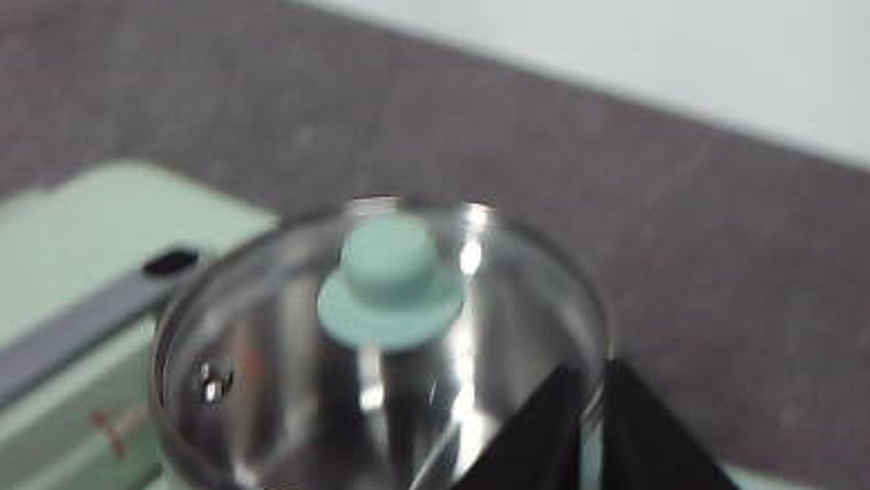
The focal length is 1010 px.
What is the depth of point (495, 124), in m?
0.795
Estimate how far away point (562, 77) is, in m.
0.875
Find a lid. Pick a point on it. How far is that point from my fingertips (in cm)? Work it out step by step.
Where the fingertips would meet: at (594, 397), depth ≈ 12.3 cm
Lid: at (287, 410), depth ≈ 38.0 cm
Ahead = object depth − fingertip depth = 38.0 − 12.3 = 25.7 cm
Right of the fingertips ≈ -11.3 cm
Down from the fingertips ≈ 6.6 cm
Distance = √(ahead² + right² + down²) = √(25.7² + (-11.3)² + 6.6²) = 28.8 cm
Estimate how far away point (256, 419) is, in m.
0.374
